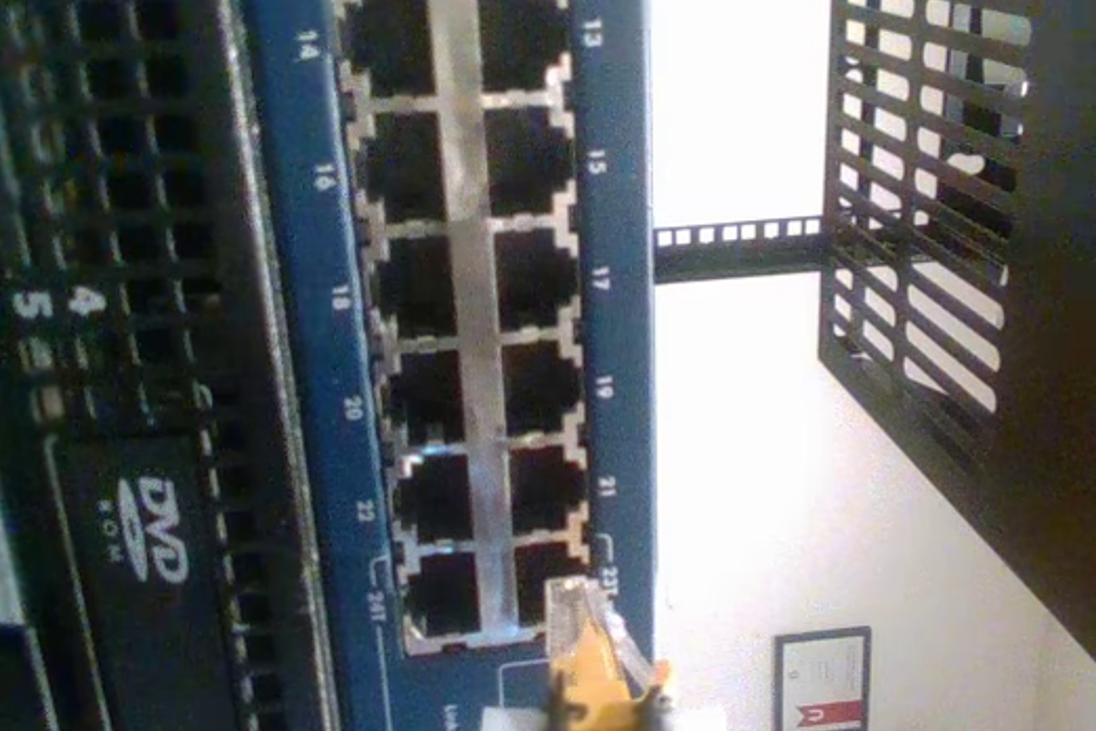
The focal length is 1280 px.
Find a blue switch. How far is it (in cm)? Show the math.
Location: (622, 278)
Endpoints: (306, 428), (652, 418)
Apparent size = √((652 − 306)² + (428 − 418)²) = 346 px
Real size ≈ 4.3 cm
Distance from the camera = focal length × real size ÷ apparent size = 1280 × 4.3 ÷ 346 = 15.9 cm
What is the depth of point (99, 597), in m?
0.152
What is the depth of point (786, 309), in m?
2.597
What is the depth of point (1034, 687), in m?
3.004
